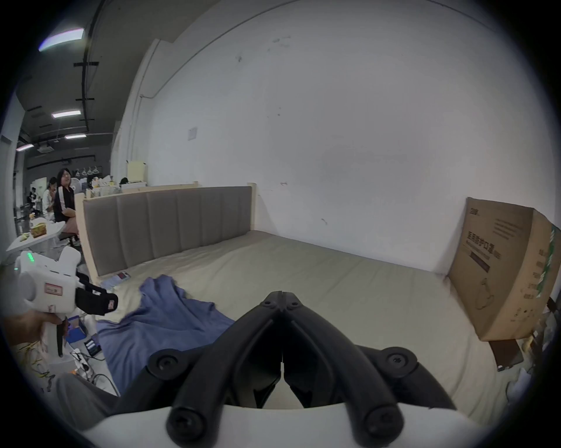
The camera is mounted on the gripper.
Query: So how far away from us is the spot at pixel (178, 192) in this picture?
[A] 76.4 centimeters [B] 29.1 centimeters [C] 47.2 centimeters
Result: [A]
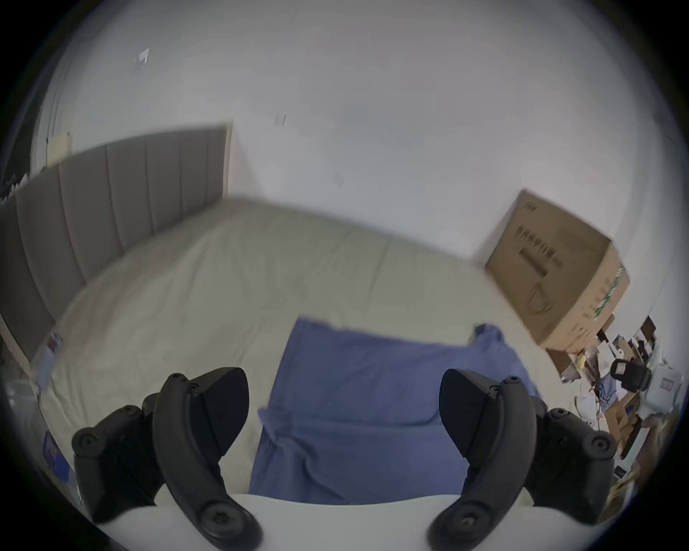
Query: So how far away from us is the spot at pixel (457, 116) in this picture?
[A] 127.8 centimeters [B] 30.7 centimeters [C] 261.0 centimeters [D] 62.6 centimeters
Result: [D]
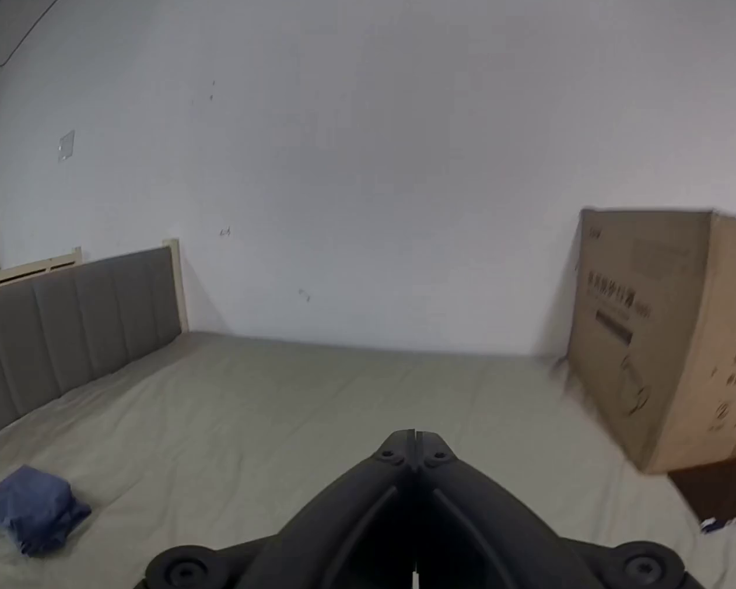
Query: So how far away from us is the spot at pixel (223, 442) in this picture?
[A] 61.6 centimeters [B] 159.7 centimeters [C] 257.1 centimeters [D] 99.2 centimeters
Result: [A]
